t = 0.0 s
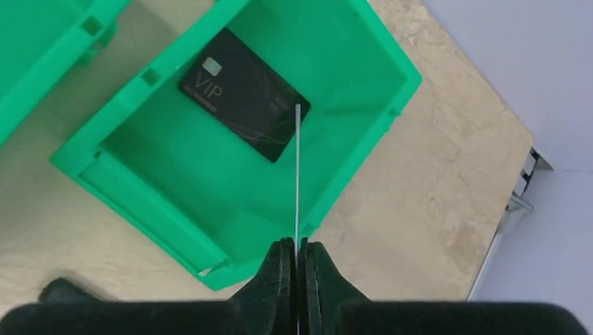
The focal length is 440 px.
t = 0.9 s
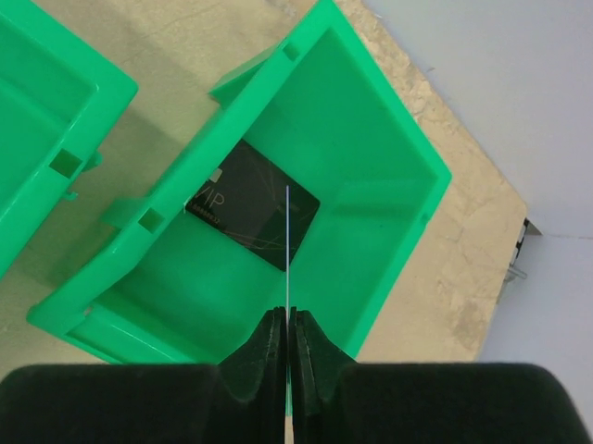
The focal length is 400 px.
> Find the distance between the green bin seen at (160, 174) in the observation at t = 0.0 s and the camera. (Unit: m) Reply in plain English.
The camera is 0.281 metres from the green bin seen at (160, 174) in the observation at t = 0.0 s.
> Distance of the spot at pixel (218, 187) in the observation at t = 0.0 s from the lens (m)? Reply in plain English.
The spot at pixel (218, 187) in the observation at t = 0.0 s sits about 0.300 metres away.
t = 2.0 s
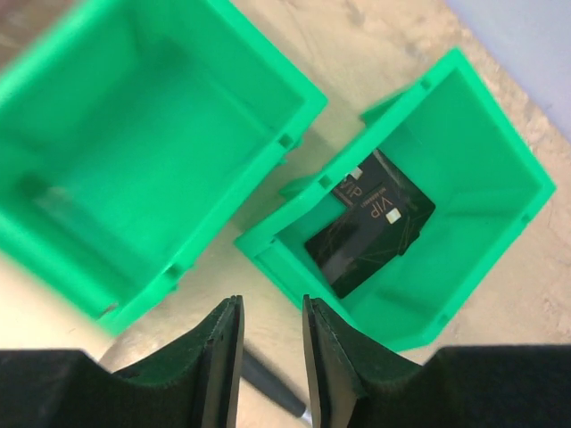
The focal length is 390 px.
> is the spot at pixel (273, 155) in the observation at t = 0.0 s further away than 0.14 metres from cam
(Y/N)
Y
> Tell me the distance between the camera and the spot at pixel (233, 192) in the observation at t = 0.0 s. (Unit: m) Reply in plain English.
It's about 0.305 metres away.
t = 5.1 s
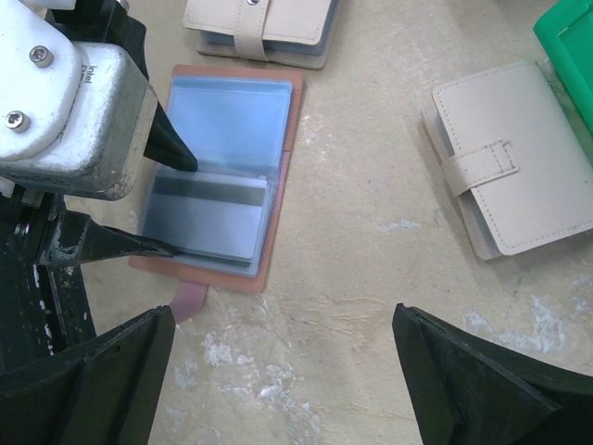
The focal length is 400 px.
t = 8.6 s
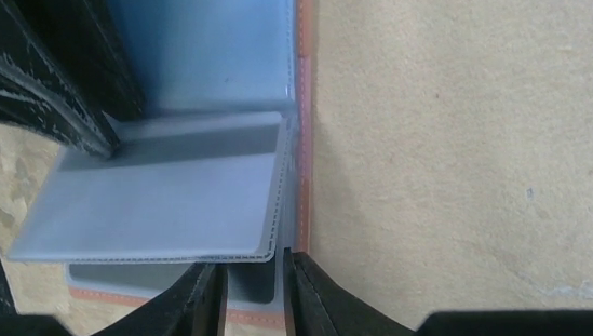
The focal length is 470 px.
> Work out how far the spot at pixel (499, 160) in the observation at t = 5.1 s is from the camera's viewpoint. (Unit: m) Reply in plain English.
It's 0.224 metres away.
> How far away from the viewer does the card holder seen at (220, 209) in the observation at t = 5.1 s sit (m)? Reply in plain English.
The depth is 0.275 metres.
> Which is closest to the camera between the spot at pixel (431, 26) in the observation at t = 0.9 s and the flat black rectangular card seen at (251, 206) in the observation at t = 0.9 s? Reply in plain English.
I'd say the flat black rectangular card seen at (251, 206) in the observation at t = 0.9 s.
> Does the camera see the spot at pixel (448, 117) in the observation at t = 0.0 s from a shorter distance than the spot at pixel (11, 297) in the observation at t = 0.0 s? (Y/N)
N
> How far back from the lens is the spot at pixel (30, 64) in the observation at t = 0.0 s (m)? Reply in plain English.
Maybe 0.240 metres.
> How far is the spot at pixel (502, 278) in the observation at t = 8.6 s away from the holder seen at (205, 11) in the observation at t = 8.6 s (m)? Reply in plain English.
About 0.134 metres, straight-line.
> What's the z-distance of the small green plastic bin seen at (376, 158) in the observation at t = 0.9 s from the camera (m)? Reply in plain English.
Looks like 0.241 metres.
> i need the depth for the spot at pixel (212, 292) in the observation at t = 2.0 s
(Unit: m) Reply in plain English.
About 0.274 metres from the camera.
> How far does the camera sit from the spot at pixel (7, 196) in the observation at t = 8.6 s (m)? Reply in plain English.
I'd say 0.205 metres.
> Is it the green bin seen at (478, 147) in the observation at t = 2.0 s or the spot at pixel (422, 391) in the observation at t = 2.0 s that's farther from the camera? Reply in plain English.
the green bin seen at (478, 147) in the observation at t = 2.0 s
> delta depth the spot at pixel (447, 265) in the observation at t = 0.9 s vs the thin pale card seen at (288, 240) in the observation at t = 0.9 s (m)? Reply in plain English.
Roughly 0.105 metres farther from the camera.
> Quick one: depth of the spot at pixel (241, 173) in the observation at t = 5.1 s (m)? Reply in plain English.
It's about 0.282 metres away.
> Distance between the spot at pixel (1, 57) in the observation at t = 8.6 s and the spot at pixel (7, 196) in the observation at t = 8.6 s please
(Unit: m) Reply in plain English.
That's roughly 0.122 metres.
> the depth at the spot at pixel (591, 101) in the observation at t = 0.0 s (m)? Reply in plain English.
0.381 metres, roughly.
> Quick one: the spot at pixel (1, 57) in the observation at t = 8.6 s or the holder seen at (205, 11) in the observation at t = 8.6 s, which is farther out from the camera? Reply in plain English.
The holder seen at (205, 11) in the observation at t = 8.6 s is further.
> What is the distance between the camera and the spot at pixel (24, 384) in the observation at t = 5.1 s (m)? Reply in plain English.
Close to 0.072 metres.
